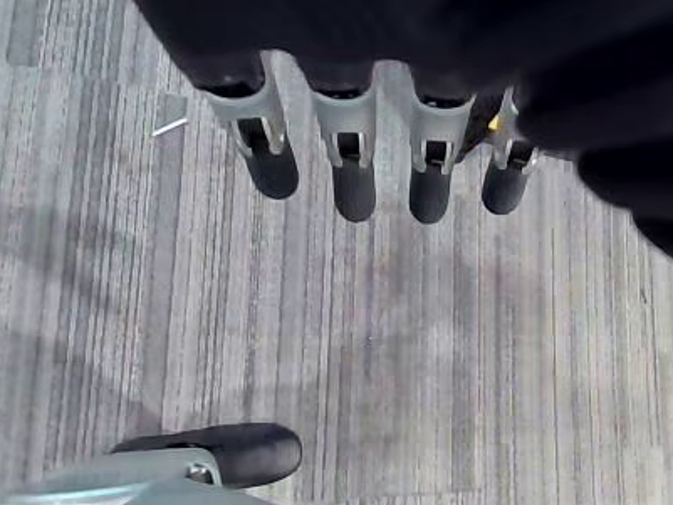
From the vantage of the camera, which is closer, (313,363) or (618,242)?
(313,363)

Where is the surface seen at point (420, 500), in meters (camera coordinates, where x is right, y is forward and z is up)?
(0.103, 0.618, -0.312)

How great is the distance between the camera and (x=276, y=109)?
158mm

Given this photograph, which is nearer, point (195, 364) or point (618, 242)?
point (195, 364)

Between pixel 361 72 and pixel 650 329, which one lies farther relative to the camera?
pixel 650 329

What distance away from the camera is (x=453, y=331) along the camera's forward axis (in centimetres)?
67.8

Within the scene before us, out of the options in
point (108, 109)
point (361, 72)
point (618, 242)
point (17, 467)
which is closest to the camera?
point (361, 72)

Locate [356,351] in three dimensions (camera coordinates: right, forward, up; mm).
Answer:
(25, 645, -124)

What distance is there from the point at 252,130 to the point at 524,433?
0.65m

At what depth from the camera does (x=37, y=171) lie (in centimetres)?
63.5

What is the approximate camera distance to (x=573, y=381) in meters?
0.70

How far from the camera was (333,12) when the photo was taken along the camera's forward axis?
87 mm

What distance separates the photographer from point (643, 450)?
706 mm

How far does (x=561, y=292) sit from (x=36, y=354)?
657 mm

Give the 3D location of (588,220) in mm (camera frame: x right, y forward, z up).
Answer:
(393, 776, 52)

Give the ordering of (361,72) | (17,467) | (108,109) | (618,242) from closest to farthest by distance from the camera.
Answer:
(361,72), (17,467), (108,109), (618,242)

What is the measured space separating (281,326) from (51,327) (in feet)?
0.76

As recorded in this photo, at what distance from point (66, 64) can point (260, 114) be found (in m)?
0.61

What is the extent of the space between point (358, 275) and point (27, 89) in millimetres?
410

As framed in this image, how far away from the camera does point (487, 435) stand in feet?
2.15

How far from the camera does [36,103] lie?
652mm

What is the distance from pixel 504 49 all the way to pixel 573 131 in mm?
14

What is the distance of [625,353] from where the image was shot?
29.03 inches
